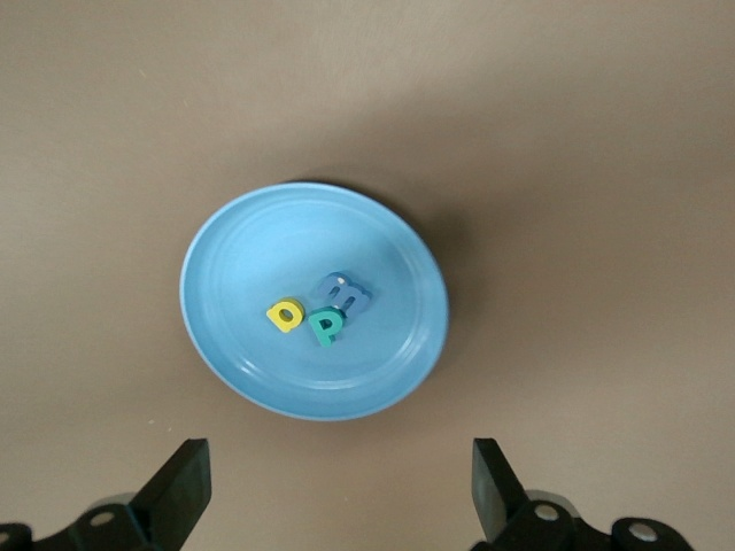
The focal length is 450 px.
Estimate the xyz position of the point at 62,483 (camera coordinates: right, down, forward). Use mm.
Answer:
(-322, 213, 461)

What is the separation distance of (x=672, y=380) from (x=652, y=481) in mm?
115

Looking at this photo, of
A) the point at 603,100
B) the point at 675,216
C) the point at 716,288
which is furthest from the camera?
the point at 716,288

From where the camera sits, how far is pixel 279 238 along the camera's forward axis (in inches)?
12.75

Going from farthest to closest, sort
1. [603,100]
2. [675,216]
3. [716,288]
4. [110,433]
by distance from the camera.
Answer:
1. [110,433]
2. [716,288]
3. [675,216]
4. [603,100]

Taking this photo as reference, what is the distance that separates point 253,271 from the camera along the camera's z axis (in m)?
0.34

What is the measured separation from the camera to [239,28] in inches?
10.80

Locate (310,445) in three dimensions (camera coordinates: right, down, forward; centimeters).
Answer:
(-5.7, 15.5, 41.6)

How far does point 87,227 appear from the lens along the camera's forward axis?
1.107ft

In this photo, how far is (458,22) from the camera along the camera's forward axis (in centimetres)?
26.5

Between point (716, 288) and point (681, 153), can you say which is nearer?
point (681, 153)

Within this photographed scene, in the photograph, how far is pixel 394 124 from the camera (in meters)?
0.29

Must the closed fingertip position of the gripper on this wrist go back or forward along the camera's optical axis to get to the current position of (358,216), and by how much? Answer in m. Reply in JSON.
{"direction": "forward", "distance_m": 0.144}

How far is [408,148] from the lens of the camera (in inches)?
11.75

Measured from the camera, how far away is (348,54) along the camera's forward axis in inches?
10.89

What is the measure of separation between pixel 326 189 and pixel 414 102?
0.08 metres

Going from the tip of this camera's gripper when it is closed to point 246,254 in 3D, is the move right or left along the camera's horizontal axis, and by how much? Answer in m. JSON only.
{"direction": "left", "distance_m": 0.082}

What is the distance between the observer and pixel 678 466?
1.302 ft

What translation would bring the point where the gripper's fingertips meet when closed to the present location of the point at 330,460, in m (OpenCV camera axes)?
(-0.029, 0.109, 0.258)

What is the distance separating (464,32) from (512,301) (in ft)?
0.62

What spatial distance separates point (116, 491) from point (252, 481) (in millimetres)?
150

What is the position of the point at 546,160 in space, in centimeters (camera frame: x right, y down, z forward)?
(11.7, -8.0, 29.6)

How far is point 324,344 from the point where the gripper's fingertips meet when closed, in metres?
0.19

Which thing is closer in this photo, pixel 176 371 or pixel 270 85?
pixel 270 85

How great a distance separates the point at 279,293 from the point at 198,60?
16.7 centimetres

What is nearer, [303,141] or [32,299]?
[303,141]

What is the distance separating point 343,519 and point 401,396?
19.4 cm
